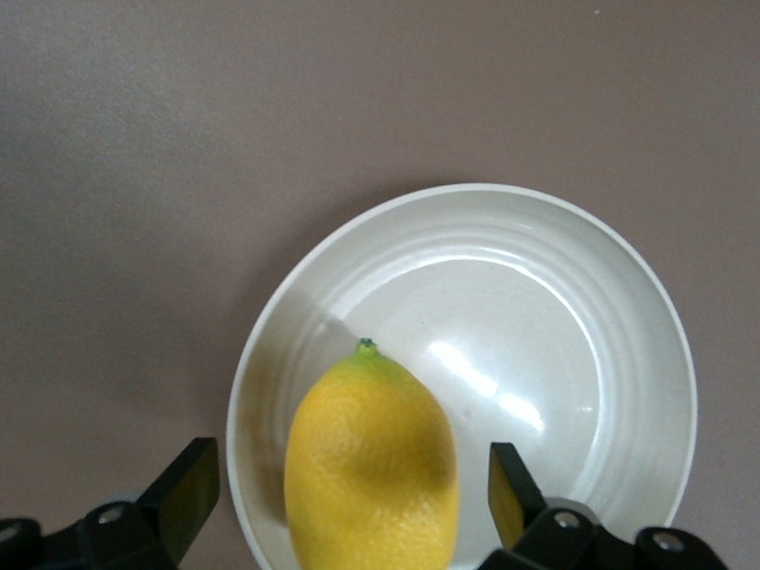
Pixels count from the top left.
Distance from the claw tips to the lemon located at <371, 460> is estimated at 29 millimetres.
